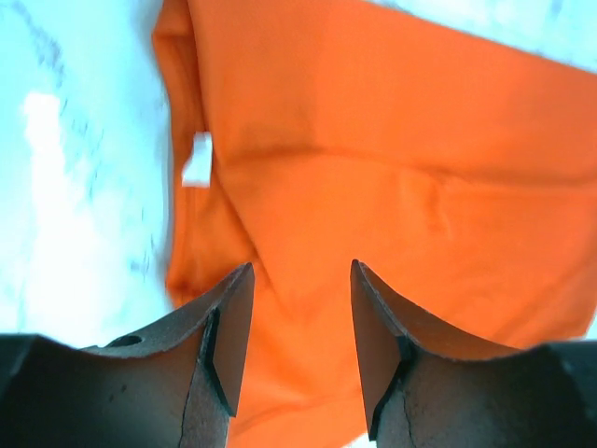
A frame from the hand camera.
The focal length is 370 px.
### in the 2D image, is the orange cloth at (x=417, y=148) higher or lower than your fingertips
higher

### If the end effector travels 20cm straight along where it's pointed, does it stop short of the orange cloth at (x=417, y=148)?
no

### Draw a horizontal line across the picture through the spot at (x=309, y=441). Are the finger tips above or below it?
above

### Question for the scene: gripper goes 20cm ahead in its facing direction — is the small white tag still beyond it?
no

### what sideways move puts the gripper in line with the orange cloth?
8.6cm to the right

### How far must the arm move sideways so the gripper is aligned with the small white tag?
5.7cm to the left

